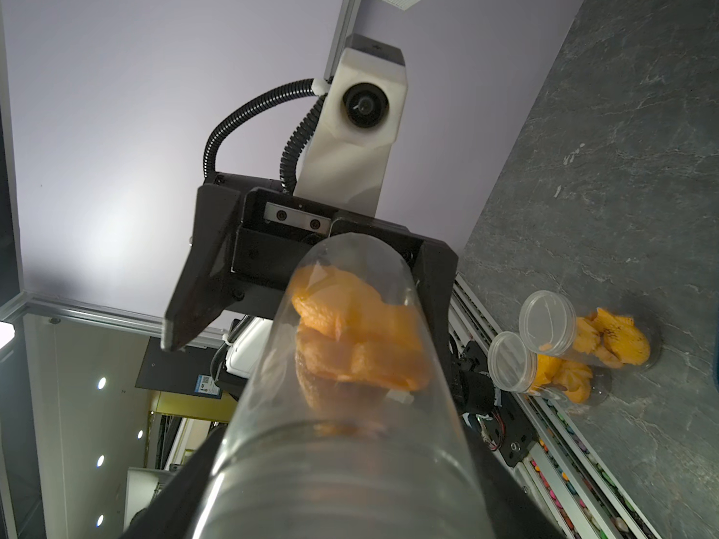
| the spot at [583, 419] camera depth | 43 cm. |
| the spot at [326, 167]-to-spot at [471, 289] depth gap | 55 cm. |
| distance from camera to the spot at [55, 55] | 52 cm. |
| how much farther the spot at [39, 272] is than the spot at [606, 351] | 29 cm. |
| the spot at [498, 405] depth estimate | 55 cm. |
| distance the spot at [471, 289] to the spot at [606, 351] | 32 cm. |
